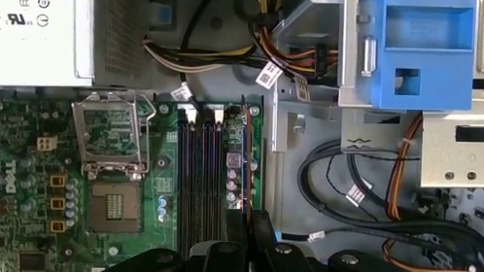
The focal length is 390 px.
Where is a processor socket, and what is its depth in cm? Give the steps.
Position in the image: (115, 201)
Edges: (88, 207), (140, 207)
Size in pixels = 140 - 88 = 52 px
True size ~ 4.2 cm
Distance from the camera = focal length * true size / size in pixels = 390 * 4.2 / 52 = 31.5 cm
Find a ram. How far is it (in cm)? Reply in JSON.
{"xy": [244, 171], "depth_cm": 30.7}
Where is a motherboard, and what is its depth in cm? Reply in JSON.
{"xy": [24, 191], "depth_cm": 30.9}
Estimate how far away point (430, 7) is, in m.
0.155
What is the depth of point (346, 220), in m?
0.313
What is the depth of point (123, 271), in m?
0.101
